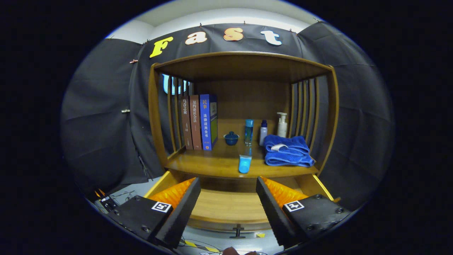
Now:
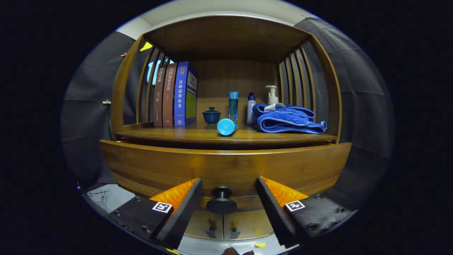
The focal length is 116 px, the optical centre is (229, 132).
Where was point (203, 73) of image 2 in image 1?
[221, 95]
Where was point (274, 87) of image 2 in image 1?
[285, 114]
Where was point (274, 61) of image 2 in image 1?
[288, 81]
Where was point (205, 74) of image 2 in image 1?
[223, 96]
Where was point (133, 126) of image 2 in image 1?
[173, 156]
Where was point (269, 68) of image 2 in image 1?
[283, 87]
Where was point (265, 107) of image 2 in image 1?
[272, 148]
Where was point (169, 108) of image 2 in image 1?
[198, 136]
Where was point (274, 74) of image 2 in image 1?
[286, 93]
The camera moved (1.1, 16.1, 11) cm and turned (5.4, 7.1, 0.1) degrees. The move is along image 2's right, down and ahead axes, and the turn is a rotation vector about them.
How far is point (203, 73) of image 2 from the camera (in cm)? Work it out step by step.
In image 1: (221, 95)
Lens distortion: too large to triangulate
Depth by eye ~ 48.9 cm
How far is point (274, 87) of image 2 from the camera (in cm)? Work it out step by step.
In image 1: (285, 114)
Lens distortion: too large to triangulate
Depth by eye ~ 40.9 cm
